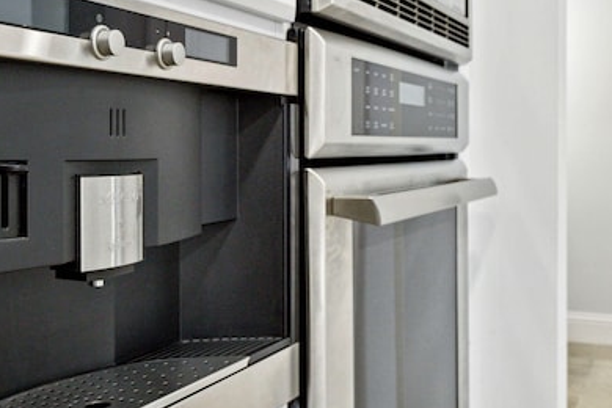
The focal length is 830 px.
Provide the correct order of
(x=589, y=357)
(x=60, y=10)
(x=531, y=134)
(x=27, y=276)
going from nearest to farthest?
(x=60, y=10), (x=27, y=276), (x=531, y=134), (x=589, y=357)

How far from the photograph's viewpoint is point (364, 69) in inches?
41.4

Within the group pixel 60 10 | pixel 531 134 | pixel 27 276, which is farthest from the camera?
pixel 531 134

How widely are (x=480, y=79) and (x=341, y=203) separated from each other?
868mm

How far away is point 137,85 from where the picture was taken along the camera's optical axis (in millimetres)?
730

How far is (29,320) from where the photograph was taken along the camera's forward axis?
2.49 feet

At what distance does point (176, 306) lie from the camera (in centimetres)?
96

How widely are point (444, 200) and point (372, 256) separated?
5.9 inches

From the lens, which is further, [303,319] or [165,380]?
[303,319]

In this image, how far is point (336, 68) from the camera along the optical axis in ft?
3.20

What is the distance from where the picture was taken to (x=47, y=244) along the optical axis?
2.07 ft

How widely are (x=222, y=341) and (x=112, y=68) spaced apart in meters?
0.41

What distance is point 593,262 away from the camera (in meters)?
4.92

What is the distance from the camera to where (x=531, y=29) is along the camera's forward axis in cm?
166

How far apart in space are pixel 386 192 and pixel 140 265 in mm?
361

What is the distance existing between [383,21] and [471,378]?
909 millimetres

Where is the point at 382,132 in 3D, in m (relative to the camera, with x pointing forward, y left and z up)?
(1.11, -0.10, 0.10)

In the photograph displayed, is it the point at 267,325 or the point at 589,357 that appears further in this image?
the point at 589,357

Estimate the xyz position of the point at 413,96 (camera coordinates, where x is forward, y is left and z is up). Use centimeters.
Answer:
(124, -16, 16)

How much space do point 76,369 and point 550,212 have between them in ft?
3.68

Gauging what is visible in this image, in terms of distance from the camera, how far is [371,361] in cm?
109

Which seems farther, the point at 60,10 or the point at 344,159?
the point at 344,159

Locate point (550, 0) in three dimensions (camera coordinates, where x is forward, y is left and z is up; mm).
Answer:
(1633, -481, 401)
